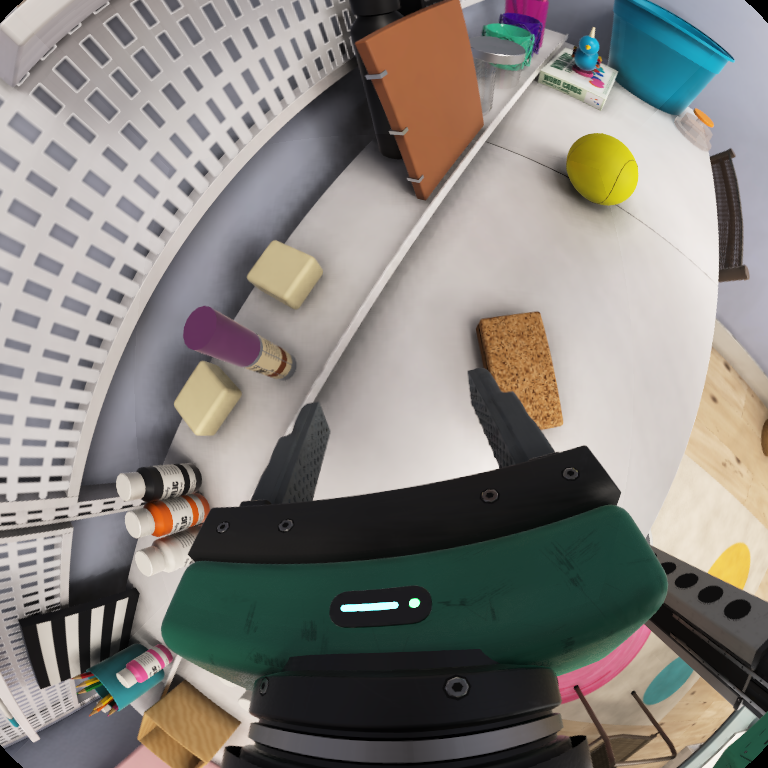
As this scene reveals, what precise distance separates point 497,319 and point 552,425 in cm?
10.9

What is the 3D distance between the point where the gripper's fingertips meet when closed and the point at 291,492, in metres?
0.08

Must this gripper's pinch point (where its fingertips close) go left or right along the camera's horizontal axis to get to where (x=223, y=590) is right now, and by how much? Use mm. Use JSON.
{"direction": "left", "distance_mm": 42}

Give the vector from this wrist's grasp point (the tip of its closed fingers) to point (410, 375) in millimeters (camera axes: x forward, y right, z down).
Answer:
(146, 20, -18)

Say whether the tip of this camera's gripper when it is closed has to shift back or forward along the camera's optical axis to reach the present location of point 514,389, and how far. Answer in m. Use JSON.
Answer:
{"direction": "forward", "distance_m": 0.101}

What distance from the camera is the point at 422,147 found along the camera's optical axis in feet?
0.80

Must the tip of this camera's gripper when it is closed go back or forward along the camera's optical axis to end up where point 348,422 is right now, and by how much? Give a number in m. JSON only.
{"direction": "forward", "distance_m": 0.148}

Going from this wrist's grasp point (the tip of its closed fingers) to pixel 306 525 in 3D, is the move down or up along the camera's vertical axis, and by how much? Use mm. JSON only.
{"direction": "down", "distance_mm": 25}

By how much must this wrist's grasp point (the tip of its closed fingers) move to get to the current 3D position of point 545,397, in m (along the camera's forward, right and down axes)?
(0.095, 0.139, 0.002)

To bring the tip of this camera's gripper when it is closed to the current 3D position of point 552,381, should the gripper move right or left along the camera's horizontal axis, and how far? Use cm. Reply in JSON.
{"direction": "right", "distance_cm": 14.7}

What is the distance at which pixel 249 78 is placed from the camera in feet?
0.54

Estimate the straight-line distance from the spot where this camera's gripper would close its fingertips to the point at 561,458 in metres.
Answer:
0.10

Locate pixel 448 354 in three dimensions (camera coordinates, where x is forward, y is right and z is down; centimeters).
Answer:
(30.8, 6.4, -2.9)

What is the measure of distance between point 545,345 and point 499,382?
58mm

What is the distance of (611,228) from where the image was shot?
298 millimetres

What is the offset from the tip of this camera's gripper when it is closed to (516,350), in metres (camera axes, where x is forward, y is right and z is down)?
(0.105, 0.114, -0.040)

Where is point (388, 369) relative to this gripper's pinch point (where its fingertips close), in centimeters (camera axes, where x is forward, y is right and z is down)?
(15.0, -0.2, -2.4)

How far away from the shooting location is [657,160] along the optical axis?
0.979ft

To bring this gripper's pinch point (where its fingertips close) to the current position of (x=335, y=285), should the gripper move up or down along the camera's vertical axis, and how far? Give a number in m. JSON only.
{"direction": "up", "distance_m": 0.106}

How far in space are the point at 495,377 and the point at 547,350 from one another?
58mm
